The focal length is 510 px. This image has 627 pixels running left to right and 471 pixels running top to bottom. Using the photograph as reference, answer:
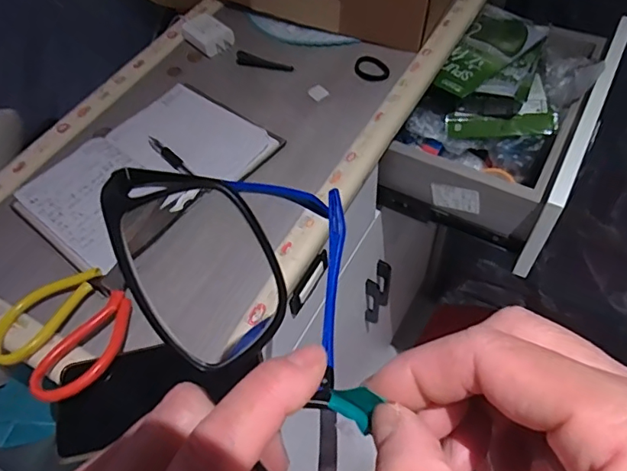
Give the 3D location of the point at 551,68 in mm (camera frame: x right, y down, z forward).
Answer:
(346, -242, 740)

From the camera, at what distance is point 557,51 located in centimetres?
76.8

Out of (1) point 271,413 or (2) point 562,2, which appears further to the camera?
(2) point 562,2

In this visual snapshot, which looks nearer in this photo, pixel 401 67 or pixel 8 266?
pixel 8 266

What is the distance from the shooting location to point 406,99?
23.89 inches

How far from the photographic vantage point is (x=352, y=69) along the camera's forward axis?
2.159ft

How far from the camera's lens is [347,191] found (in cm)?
53.8

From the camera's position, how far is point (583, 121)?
0.609 m

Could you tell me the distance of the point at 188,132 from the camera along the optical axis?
0.584m

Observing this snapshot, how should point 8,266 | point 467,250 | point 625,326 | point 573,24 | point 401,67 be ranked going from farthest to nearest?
point 467,250, point 625,326, point 573,24, point 401,67, point 8,266

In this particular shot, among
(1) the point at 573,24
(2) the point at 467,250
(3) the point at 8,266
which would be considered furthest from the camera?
(2) the point at 467,250

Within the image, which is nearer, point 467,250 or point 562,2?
point 562,2

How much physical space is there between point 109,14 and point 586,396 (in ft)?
3.774

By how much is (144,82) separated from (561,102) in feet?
1.824

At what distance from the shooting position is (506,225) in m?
0.639

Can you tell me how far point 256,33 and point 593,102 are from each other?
1.486 feet

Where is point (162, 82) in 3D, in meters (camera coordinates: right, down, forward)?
(-0.202, -0.204, 0.676)

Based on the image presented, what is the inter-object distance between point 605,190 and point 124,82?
3.349 ft

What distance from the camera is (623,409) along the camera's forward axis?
0.110 metres

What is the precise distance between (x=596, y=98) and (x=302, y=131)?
1.214ft

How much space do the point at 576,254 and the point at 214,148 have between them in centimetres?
98.6

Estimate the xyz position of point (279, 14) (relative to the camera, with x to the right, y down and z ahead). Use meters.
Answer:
(-0.048, -0.314, 0.723)

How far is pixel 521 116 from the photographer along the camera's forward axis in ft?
2.247
